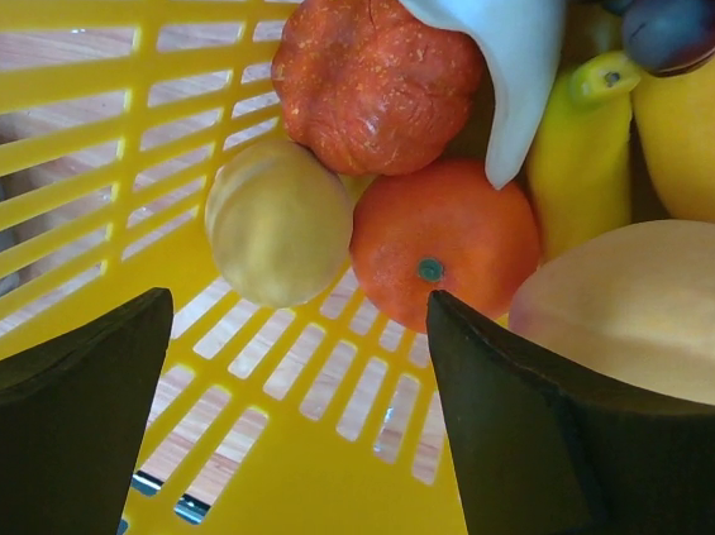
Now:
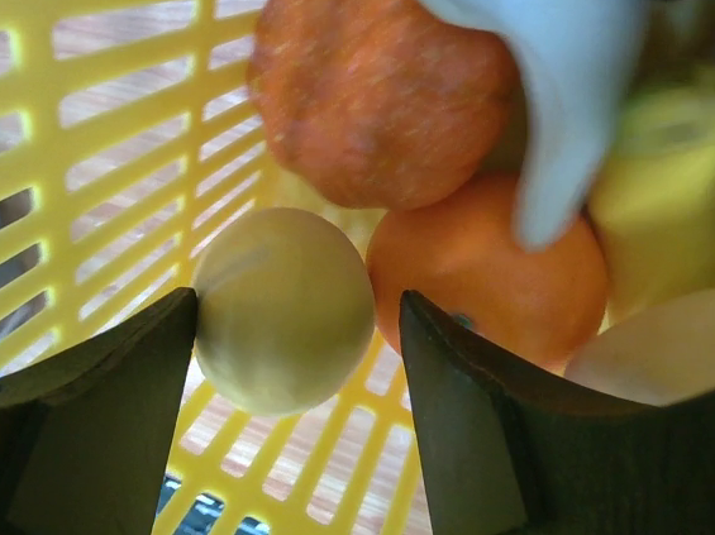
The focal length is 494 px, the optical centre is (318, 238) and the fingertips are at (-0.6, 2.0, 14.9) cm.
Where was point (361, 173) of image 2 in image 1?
[358, 139]
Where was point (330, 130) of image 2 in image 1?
[338, 106]
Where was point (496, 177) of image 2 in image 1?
[458, 158]
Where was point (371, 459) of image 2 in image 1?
[353, 378]
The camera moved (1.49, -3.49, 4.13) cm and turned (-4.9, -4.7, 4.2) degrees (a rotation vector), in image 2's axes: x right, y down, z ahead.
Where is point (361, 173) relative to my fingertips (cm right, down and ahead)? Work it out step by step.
Match in image 1: (358, 139)
Lens distortion: small
Without the rotation = (358, 139) rotated by (4.9, 4.7, -4.2) degrees = (391, 89)
Shift in y = 89 − 173 = -84 px
Pixels from centre = 89 − 238 = -149 px
Depth = (focal length × move down − pixels from centre × move ahead) ÷ shift = (494 × (-3.49) − (-149) × 4.13) ÷ (-84) = (-1724.06 − (-615.37)) ÷ (-84) = -1108.69 ÷ (-84) = 13.2 cm
Right of the camera = (x − centre x) × depth ÷ focal length = (361 − 318) × 13.2 ÷ 494 = 1.1 cm
Down from the camera = (y − centre y) × depth ÷ focal length = (173 − 238) × 13.2 ÷ 494 = -1.7 cm
From the fingertips = (right, down, depth) − fingertips = (1.1, -1.7, 13.2) − (-0.6, 2.0, 14.9) = (1.7, -3.7, -1.7) cm
Between the fingers? no
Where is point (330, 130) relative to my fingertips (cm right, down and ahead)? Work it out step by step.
Match in image 1: (338, 106)
Lens distortion: small
Without the rotation = (338, 106) rotated by (4.9, 4.7, -4.2) degrees = (368, 56)
Shift in y = 56 − 130 = -74 px
Pixels from centre = 56 − 238 = -182 px
Depth = (focal length × move down − pixels from centre × move ahead) ÷ shift = (494 × (-3.49) − (-182) × 4.13) ÷ (-74) = (-1724.06 − (-751.66)) ÷ (-74) = -972.4 ÷ (-74) = 13.1 cm
Right of the camera = (x − centre x) × depth ÷ focal length = (330 − 318) × 13.1 ÷ 494 = 0.3 cm
Down from the camera = (y − centre y) × depth ÷ focal length = (130 − 238) × 13.1 ÷ 494 = -2.9 cm
From the fingertips = (right, down, depth) − fingertips = (0.3, -2.9, 13.1) − (-0.6, 2.0, 14.9) = (0.9, -4.9, -1.8) cm
Between the fingers? no
